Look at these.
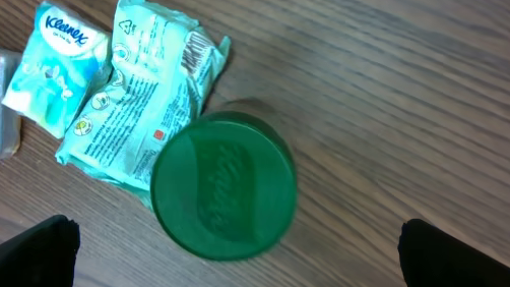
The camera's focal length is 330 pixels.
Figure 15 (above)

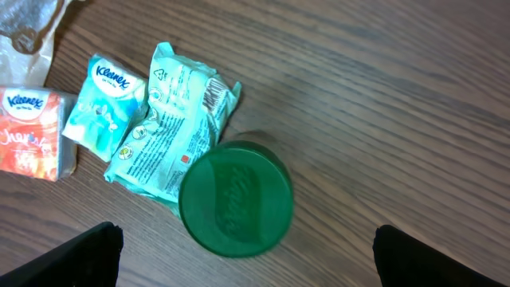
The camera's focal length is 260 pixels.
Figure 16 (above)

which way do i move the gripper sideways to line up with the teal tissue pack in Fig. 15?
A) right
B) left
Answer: B)
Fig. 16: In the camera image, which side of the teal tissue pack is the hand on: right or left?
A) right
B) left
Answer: A)
